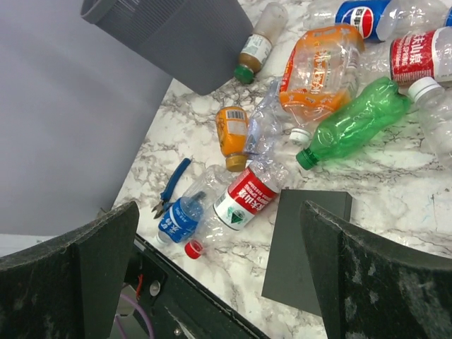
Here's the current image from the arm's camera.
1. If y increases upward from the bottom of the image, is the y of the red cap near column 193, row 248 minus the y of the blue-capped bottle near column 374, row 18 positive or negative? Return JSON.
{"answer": "negative"}
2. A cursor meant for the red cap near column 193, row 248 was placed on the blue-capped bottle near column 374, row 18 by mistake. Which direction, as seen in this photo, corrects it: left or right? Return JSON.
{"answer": "left"}
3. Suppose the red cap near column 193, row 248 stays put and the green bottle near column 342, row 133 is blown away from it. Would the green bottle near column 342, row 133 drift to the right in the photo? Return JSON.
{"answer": "yes"}
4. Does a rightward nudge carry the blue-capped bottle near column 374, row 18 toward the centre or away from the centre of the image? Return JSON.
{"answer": "away from the centre"}
